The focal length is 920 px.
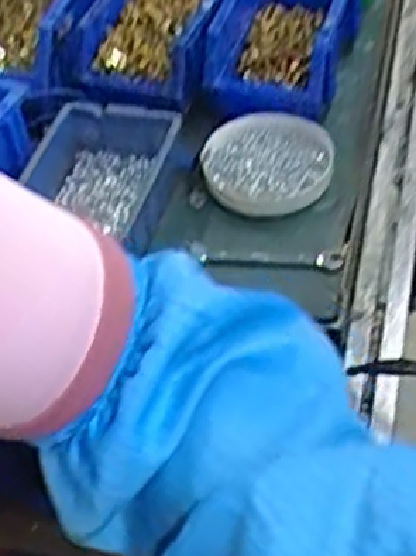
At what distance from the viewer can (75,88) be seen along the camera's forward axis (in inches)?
31.27

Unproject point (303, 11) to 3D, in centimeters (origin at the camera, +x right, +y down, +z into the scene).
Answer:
(8.7, -23.6, 86.4)

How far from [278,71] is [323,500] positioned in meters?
0.60

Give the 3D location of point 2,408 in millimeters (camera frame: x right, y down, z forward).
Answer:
(-65, 41, 290)

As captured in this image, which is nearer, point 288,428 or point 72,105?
point 288,428

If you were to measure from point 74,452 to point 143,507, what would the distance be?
0.03 m

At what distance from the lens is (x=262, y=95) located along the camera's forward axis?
31.56 inches

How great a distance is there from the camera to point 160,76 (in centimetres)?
81.6

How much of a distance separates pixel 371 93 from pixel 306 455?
0.61 meters

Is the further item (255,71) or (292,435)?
(255,71)

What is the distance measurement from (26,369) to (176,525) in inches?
3.09

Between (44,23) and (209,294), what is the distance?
1.840ft

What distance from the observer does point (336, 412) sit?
0.31 metres

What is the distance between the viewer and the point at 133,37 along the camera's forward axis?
0.83 m

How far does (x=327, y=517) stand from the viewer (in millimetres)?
264

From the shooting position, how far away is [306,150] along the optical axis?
76.4 centimetres

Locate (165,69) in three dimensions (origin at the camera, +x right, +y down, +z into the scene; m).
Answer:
(-0.036, -0.175, 0.817)

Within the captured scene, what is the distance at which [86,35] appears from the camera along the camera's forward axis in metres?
0.81

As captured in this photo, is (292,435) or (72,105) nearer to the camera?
(292,435)

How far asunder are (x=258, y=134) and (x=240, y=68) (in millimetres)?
81

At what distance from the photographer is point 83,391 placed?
311mm
